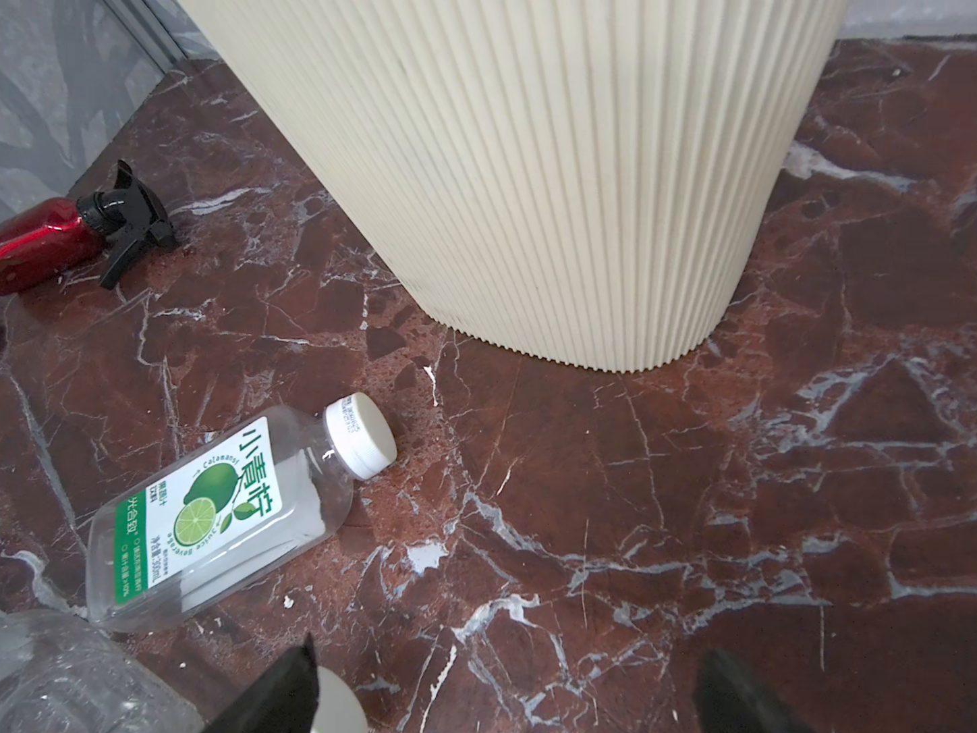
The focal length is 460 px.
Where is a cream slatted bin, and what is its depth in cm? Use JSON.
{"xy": [546, 150], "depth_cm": 12.4}
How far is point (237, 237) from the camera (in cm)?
37.4
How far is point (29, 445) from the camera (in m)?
0.340
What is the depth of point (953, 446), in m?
0.189
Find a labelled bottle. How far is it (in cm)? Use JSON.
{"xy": [254, 496], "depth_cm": 21.7}
